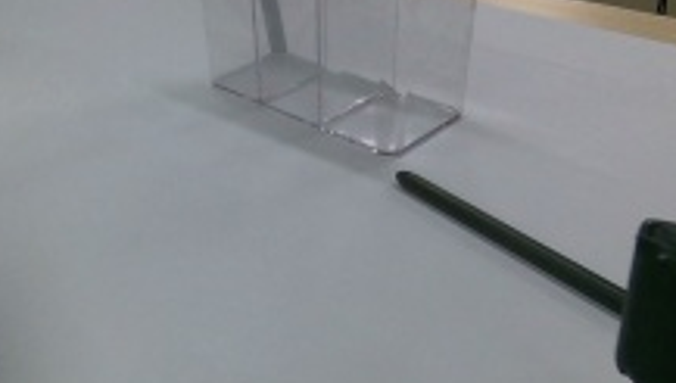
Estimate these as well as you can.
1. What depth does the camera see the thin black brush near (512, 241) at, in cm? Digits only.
24.8
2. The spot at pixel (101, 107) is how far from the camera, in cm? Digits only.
35.0
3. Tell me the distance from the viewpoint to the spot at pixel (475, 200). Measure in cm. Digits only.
27.7
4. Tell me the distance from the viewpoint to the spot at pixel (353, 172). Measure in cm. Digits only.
29.3
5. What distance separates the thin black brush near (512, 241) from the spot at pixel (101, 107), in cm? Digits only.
22.2
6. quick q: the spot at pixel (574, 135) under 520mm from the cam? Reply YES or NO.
YES.
